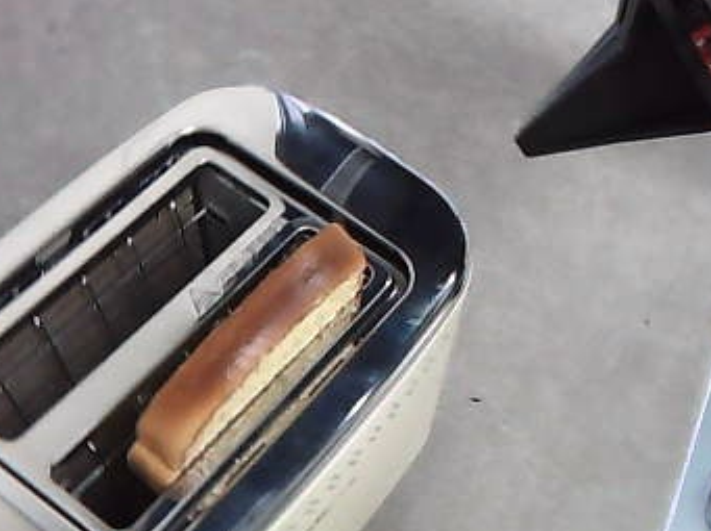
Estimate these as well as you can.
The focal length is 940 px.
What's the grasp width for the bread located at x=253, y=375? Tell me briefly. Answer: A gripper closing on the bread located at x=253, y=375 needs an opening of about 3.5 centimetres.
Actual length of the bread located at x=253, y=375, please. Tell me briefly. Answer: Judging from the image, the bread located at x=253, y=375 is about 11.3 centimetres long.
